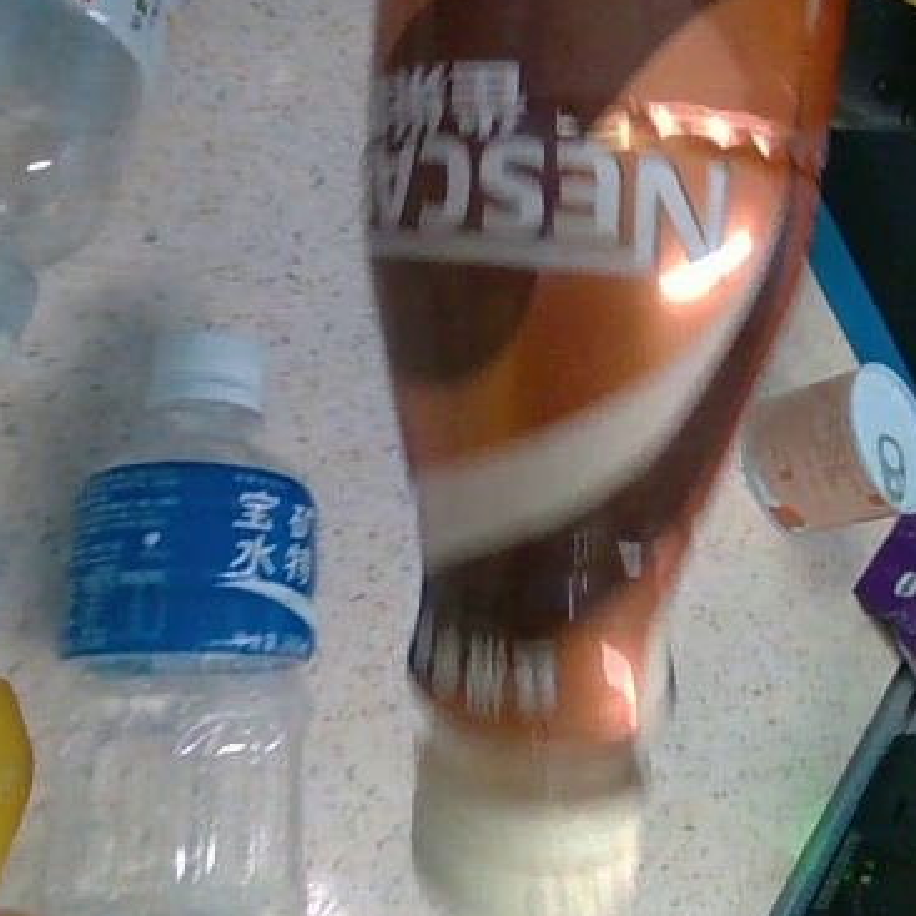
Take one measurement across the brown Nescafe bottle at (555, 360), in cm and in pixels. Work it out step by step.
Physical size ≈ 4.5 cm
Opposite edges: (384, 346), (757, 378)
Size in pixels = sqrt((757 - 384)^2 + (378 - 346)^2) = 374 px
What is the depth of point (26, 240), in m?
0.28
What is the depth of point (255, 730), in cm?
22.5
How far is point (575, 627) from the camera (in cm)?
11.5
